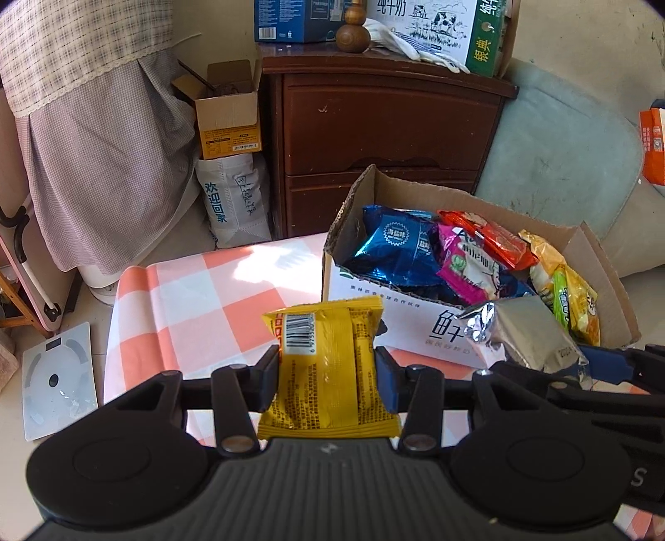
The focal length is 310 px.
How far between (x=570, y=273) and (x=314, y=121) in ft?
1.387

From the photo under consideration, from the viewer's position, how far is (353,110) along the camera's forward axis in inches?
17.91

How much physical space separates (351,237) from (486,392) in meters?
0.200

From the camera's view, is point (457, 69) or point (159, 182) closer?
point (457, 69)

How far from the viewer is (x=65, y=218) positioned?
0.416m

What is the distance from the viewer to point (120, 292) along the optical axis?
0.905 ft

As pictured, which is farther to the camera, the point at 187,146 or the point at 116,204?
the point at 187,146

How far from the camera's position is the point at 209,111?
0.499 meters

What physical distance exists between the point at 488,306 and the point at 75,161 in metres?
0.601

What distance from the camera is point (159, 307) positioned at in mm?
271

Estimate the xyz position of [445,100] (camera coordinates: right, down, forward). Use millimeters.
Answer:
(210, -322, 460)

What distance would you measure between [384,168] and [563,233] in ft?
1.149

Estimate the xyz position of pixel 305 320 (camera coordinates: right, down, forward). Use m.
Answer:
(-0.011, 0.020, 0.151)

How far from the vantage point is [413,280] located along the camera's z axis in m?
0.237

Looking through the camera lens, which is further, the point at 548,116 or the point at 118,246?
the point at 118,246

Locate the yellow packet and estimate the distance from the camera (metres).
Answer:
(328, 366), 0.137 metres

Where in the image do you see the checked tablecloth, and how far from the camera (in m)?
[257, 270], 0.312 m

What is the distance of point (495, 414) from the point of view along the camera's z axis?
0.066 metres

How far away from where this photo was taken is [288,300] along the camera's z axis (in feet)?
0.947
